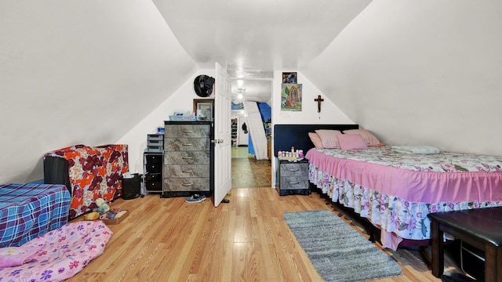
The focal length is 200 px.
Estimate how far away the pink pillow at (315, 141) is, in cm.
362.9
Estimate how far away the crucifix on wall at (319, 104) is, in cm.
390.8
